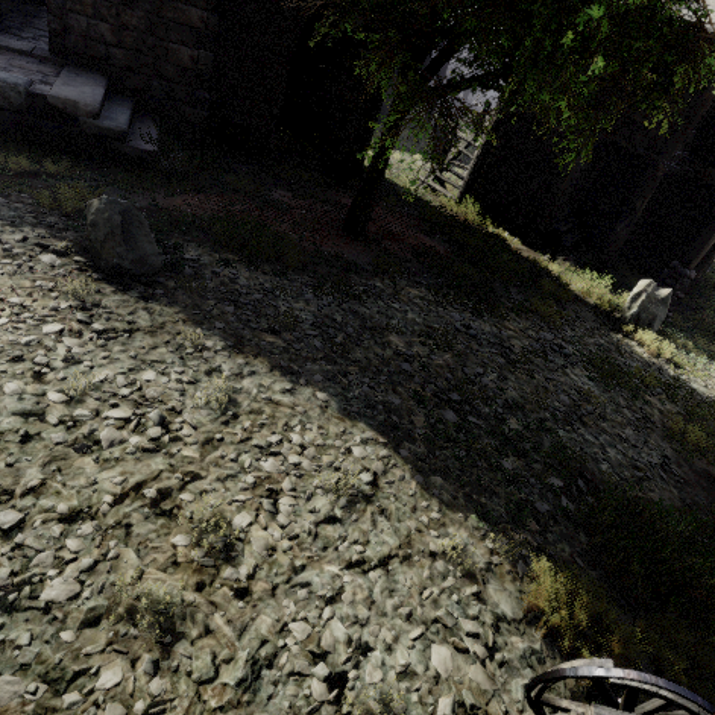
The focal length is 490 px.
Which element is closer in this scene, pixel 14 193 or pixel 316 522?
pixel 316 522

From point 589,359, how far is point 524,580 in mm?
6252

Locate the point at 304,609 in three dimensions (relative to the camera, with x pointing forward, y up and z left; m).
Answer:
(3.80, -1.94, 0.40)

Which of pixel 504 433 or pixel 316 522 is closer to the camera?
pixel 316 522

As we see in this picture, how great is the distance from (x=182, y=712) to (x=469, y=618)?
236 cm

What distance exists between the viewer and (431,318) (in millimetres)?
8969

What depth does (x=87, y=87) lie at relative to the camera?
1012 centimetres

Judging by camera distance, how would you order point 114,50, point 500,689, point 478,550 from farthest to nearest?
1. point 114,50
2. point 478,550
3. point 500,689

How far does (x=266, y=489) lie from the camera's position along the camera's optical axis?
4563 millimetres

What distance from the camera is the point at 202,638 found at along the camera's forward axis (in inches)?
134

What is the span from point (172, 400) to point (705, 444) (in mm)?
8779

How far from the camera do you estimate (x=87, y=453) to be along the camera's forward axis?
4.28 meters

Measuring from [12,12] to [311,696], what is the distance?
17.1m

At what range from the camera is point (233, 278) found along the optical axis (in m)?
7.67

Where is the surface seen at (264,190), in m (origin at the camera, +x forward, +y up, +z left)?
(11.76, 4.06, 2.22)

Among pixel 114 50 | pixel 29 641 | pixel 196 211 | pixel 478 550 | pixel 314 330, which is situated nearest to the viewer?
pixel 29 641

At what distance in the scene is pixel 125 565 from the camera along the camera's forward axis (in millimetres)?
3624

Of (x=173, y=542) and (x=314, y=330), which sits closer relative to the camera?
(x=173, y=542)

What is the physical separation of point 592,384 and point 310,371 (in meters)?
5.72

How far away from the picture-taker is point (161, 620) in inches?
131

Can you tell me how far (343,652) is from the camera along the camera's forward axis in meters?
3.64

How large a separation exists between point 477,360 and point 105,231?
5.88 m

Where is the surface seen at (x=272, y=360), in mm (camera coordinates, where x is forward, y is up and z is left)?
(6281, -30, 1082)
